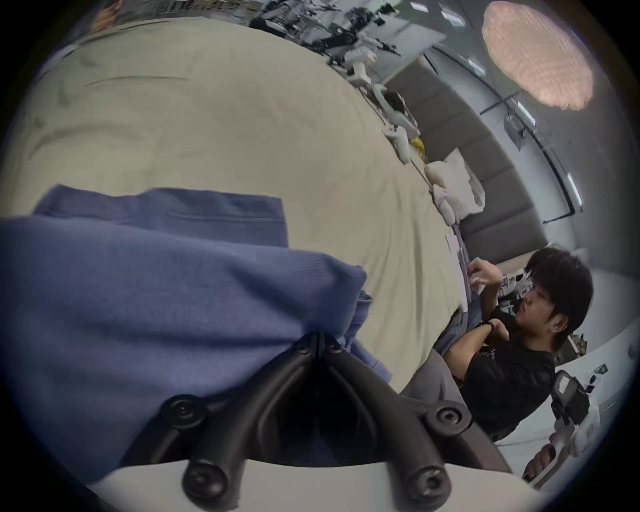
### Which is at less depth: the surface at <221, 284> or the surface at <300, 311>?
the surface at <221, 284>

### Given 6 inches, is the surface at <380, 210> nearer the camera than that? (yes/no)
no

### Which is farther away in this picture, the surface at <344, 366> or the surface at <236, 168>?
the surface at <236, 168>

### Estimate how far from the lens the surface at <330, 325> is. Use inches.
around 4.2 inches

